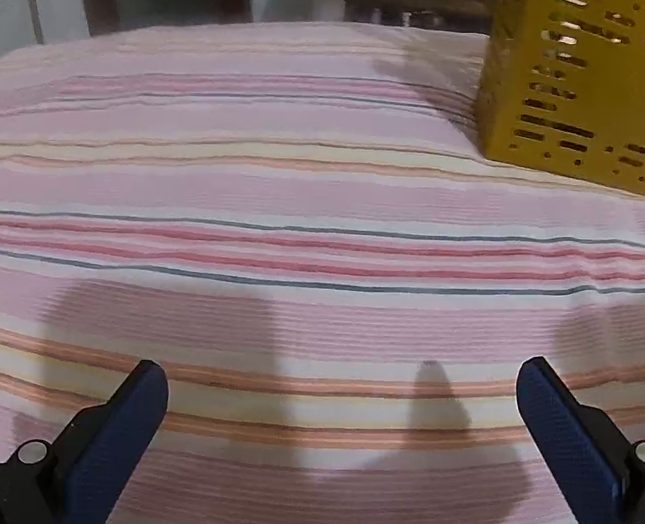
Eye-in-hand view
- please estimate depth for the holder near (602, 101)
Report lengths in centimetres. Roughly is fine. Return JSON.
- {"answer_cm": 19}
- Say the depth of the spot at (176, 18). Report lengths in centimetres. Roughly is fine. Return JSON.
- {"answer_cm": 134}
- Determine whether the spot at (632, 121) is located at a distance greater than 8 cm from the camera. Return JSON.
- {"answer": true}
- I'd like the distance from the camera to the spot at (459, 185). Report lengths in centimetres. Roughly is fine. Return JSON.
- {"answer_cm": 22}
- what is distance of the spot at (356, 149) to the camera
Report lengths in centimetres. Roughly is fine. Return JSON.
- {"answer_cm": 23}
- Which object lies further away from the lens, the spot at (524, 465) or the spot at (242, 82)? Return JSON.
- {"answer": "spot at (242, 82)"}
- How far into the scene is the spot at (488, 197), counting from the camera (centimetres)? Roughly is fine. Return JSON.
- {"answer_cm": 21}
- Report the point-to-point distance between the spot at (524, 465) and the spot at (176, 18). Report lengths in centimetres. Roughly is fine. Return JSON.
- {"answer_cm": 168}
